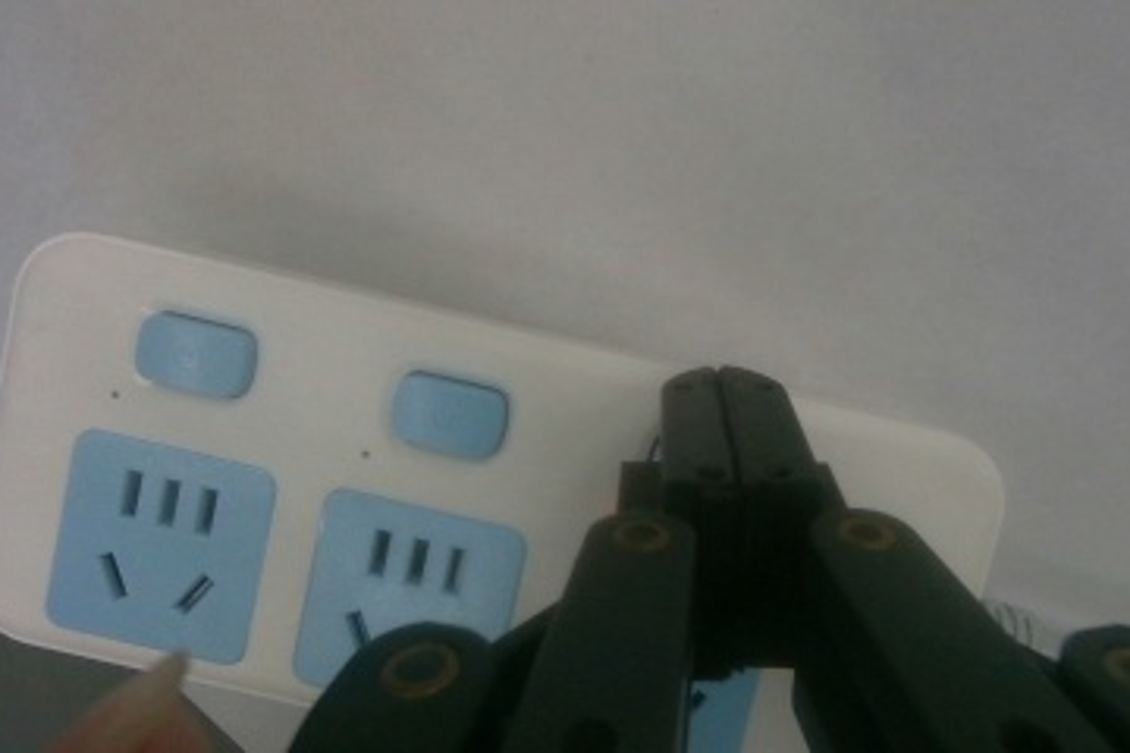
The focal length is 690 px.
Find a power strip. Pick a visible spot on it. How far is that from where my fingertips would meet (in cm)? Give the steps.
Where the fingertips would meet: at (708, 415), depth ≈ 11.2 cm
Power strip: at (306, 459), depth ≈ 11.0 cm
Forward = object depth - fingertip depth = 11.0 - 11.2 = -0.2 cm
Right of the fingertips ≈ -6.5 cm
Down from the fingertips ≈ 0.7 cm
Straight-line distance = √(forward² + right² + down²) = √((-0.2)² + (-6.5)² + 0.7²) = 6.5 cm
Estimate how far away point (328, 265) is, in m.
0.14
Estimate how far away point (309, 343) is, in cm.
11.0
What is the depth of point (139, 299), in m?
0.11
